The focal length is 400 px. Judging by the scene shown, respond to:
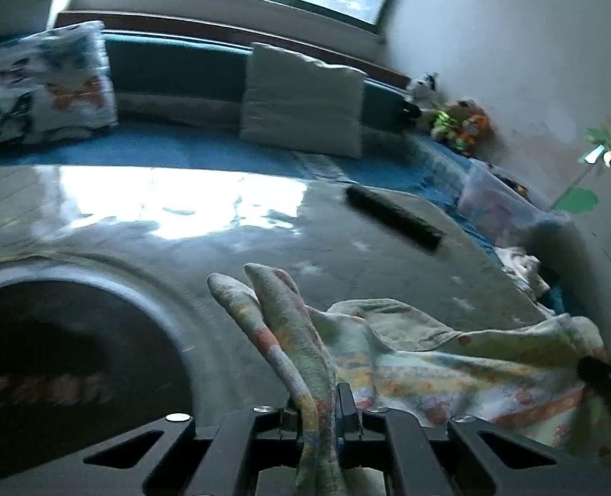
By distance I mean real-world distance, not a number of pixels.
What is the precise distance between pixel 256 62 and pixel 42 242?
1573mm

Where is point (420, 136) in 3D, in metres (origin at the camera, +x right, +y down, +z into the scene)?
(0.611, -0.616, 2.036)

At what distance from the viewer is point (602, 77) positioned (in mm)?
1235

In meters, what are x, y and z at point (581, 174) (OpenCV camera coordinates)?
(1.040, -0.315, 1.239)

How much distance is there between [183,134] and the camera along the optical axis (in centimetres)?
159.5

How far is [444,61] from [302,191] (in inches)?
79.78

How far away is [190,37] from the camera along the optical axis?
1765mm

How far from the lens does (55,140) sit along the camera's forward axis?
1.236 meters

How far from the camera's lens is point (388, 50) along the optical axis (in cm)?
256.9

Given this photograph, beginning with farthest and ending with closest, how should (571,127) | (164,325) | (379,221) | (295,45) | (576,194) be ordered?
1. (295,45)
2. (571,127)
3. (576,194)
4. (379,221)
5. (164,325)

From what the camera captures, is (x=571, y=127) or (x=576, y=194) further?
(x=571, y=127)

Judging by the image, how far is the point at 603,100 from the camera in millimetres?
1249

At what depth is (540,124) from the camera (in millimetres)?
1559

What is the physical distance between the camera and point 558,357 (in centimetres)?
24.6

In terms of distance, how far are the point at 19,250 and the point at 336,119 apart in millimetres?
1725

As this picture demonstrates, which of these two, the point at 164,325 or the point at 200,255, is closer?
the point at 164,325

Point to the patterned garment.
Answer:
[451,364]

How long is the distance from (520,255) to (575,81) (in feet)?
2.879

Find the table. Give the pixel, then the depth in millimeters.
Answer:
(156,241), 385 millimeters
